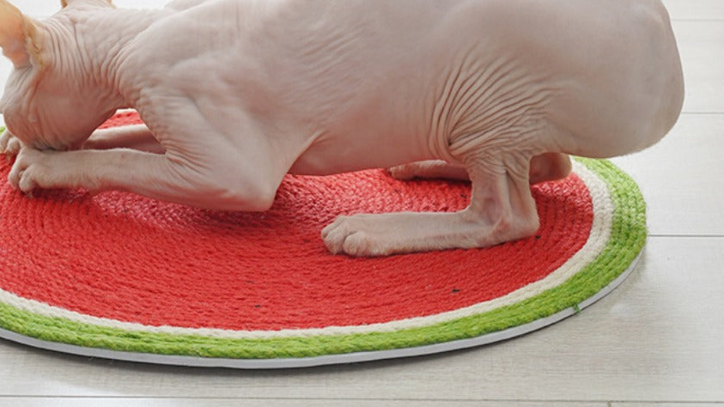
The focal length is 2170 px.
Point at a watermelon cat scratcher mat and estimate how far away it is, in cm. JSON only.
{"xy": [240, 265], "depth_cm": 135.4}
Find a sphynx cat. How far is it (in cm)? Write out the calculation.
Position in the image: (355, 76)
Endpoints: (3, 103), (674, 49)
Apparent size = √((674 - 3)² + (103 - 49)²) = 673 px
Real size ≈ 42.2 cm
Depth = focal length × real size / apparent size = 2170 × 42.2 / 673 = 136.1 cm
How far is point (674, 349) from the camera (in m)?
1.282
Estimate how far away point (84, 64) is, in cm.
140.2
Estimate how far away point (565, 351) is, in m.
1.277
